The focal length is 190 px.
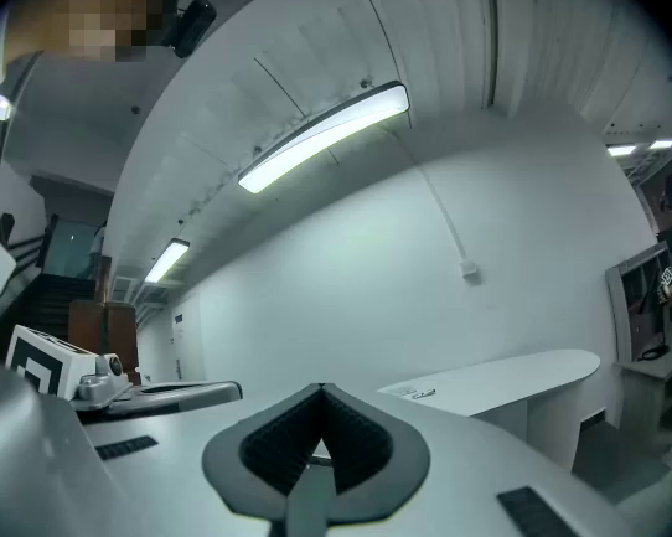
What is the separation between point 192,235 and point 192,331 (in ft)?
4.409

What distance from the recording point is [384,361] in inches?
45.19

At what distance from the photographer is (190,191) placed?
1.430 m

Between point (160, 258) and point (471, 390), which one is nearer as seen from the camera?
point (471, 390)

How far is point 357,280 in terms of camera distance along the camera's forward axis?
1354 mm

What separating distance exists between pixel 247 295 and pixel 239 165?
1239 millimetres

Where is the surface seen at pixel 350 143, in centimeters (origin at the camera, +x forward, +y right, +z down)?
(151.8, 13.4, -110.2)

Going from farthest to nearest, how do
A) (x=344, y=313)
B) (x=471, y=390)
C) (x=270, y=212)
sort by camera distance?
(x=270, y=212)
(x=344, y=313)
(x=471, y=390)

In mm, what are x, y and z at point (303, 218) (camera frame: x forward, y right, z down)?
(1694, -298, -460)

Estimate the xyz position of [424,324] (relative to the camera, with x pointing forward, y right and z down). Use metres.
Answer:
(1.107, 0.572, 0.345)

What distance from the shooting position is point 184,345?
2170mm

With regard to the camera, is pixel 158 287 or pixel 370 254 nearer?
pixel 370 254

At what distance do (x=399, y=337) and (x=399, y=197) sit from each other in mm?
1010

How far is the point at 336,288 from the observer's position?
4.623 feet

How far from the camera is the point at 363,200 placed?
58.17 inches

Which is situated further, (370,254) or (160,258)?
(160,258)

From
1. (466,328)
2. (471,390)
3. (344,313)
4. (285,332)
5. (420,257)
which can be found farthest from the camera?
(285,332)

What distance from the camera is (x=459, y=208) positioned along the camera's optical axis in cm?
116.6

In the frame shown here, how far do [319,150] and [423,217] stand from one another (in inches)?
32.53

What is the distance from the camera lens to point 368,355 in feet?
3.942

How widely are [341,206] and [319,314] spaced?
0.906 metres

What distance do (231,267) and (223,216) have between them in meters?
0.595

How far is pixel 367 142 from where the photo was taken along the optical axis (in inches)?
60.54
